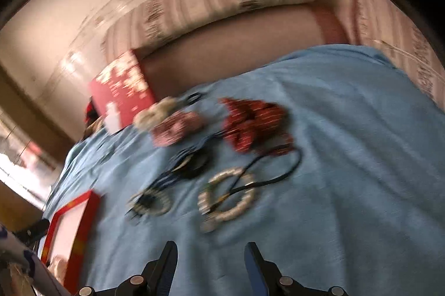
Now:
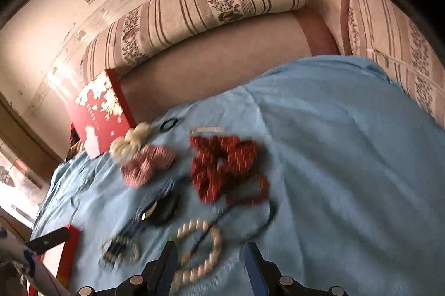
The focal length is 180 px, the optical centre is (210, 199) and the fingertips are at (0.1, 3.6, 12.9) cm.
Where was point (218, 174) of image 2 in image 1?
[249, 130]
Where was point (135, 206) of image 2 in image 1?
[166, 163]
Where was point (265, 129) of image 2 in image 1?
[287, 99]
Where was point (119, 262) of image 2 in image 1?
[148, 214]
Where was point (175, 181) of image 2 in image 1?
[206, 139]
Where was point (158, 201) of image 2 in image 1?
[190, 154]
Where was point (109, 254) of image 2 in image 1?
[138, 207]
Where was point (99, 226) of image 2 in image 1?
[124, 188]
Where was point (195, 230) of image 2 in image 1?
[227, 177]
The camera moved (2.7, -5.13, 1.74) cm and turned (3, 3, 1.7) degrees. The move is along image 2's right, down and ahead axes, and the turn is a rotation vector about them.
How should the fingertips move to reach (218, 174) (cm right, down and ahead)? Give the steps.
In image 1: (249, 130)
Lens distortion: too large to triangulate
Estimated depth ≈ 19.4 cm
Right of the camera = (x − centre x) × depth ÷ focal length = (218 − 210) × 19.4 ÷ 180 = 0.9 cm
Down from the camera = (y − centre y) × depth ÷ focal length = (174 − 199) × 19.4 ÷ 180 = -2.7 cm
From the fingertips = (right, down, depth) − fingertips = (0.9, -2.7, 19.4) − (0.1, 3.6, 12.9) = (0.8, -6.3, 6.5) cm
Between the fingers? no
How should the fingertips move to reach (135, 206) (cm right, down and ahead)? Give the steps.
In image 1: (166, 163)
Lens distortion: too large to triangulate
Estimated depth ≈ 26.1 cm
Right of the camera ≈ -11.5 cm
Down from the camera ≈ 1.2 cm
From the fingertips = (right, down, depth) − fingertips = (-11.5, 1.2, 26.1) − (0.1, 3.6, 12.9) = (-11.6, -2.4, 13.2) cm
Between the fingers? no
